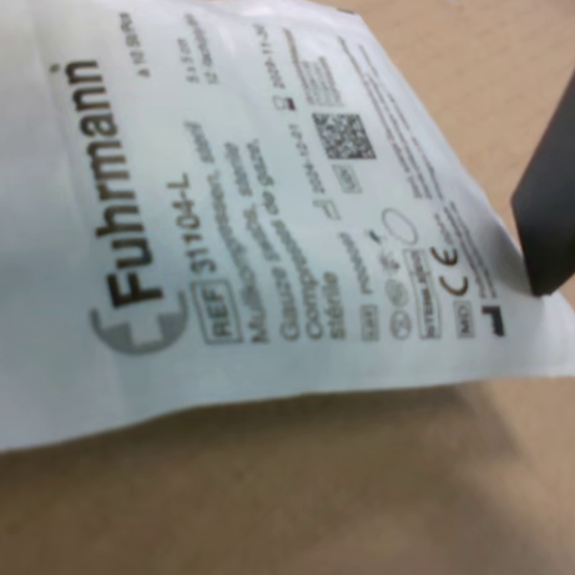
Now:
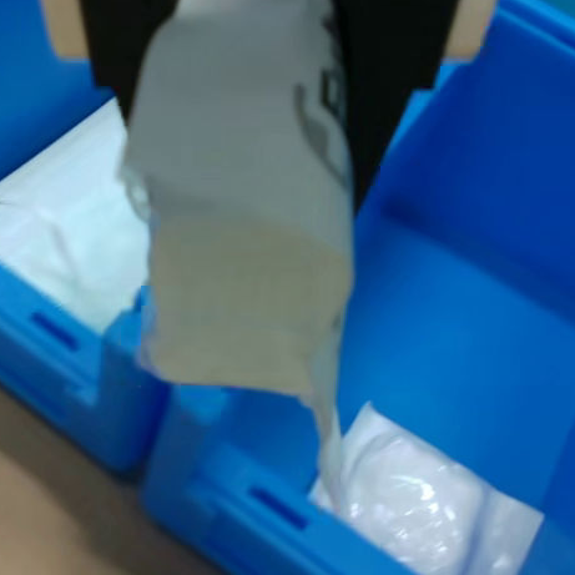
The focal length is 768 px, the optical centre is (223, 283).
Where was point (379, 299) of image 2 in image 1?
out of view
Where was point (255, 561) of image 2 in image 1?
out of view
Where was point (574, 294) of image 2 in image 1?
out of view
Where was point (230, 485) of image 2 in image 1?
out of view
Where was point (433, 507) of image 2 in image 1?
out of view
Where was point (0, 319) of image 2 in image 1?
out of view
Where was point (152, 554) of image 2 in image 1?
out of view
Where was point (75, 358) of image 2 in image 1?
out of view
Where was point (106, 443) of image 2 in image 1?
out of view
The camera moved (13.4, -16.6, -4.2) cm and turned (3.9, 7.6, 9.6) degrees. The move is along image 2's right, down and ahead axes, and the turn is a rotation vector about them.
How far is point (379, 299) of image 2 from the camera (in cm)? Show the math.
Match in image 1: out of view, so can't triangulate
Estimated depth ≈ 37.6 cm
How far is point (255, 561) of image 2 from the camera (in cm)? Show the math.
Match in image 1: out of view, so can't triangulate
Estimated depth ≈ 25.6 cm
